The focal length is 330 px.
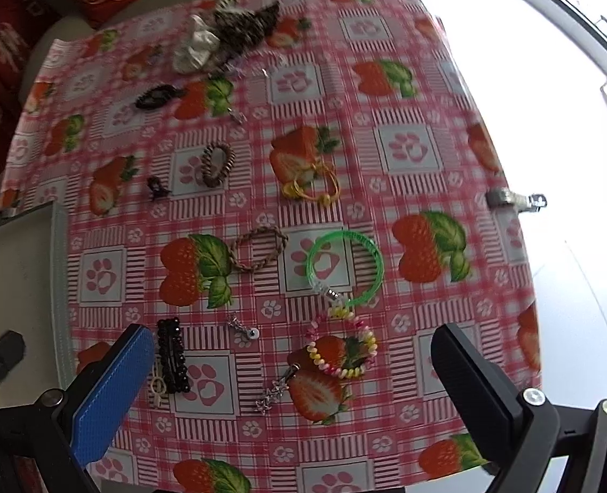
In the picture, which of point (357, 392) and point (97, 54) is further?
point (97, 54)

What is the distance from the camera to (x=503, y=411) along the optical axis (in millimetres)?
67

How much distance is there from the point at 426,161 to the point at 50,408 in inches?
15.65

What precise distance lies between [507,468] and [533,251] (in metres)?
1.18

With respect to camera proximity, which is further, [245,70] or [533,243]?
[533,243]

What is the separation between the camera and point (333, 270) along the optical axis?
0.33 m

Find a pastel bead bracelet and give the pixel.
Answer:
[343,350]

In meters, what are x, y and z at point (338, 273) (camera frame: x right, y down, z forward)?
(0.036, 0.028, 0.330)

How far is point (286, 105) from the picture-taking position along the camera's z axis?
39.6cm

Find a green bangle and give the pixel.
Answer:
(346,265)

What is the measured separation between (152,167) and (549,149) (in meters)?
1.43

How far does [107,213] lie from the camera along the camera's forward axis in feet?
1.20

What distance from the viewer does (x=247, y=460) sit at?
278mm

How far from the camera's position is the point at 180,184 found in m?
0.37

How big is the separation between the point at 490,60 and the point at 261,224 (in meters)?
1.51

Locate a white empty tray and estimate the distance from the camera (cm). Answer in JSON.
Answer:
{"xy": [15, 276], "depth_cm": 34.0}

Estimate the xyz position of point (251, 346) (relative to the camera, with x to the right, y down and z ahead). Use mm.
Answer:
(-51, 99, 314)

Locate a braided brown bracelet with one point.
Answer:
[259,247]

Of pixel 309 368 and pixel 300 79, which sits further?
pixel 300 79

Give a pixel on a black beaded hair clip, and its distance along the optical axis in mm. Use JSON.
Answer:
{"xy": [172, 354], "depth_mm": 306}

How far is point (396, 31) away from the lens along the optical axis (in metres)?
0.43

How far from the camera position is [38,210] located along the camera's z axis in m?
0.34
